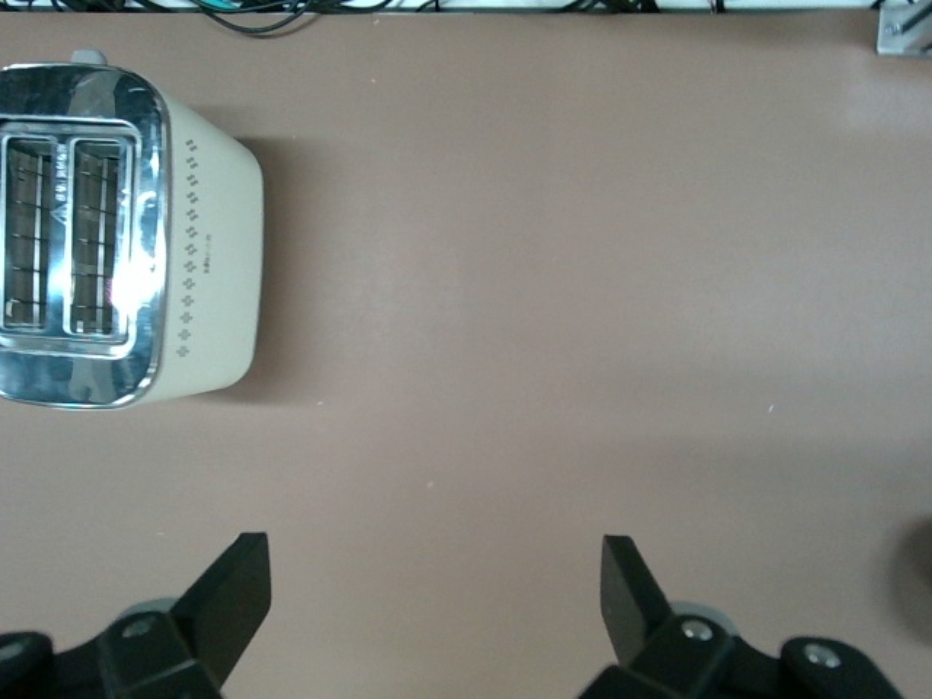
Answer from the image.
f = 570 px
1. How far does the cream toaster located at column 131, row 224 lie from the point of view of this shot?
398 mm.
